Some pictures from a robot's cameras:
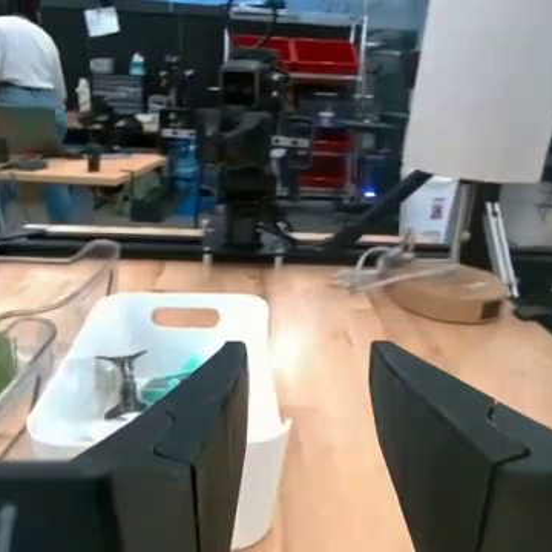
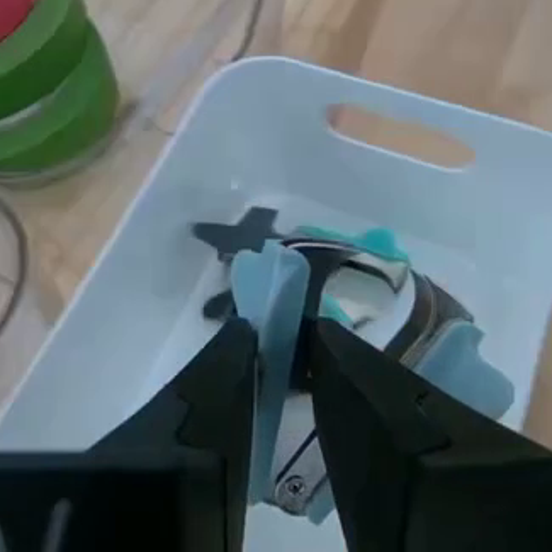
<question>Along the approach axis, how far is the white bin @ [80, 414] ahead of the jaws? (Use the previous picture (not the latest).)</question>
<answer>Around 18.7 cm.</answer>
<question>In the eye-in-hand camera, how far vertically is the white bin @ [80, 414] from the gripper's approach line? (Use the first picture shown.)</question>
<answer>Down by 14.3 cm.</answer>
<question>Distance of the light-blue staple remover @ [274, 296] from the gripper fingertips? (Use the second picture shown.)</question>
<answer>Around 1.1 cm.</answer>
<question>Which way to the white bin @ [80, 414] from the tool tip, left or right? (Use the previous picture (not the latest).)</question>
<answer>Left.</answer>
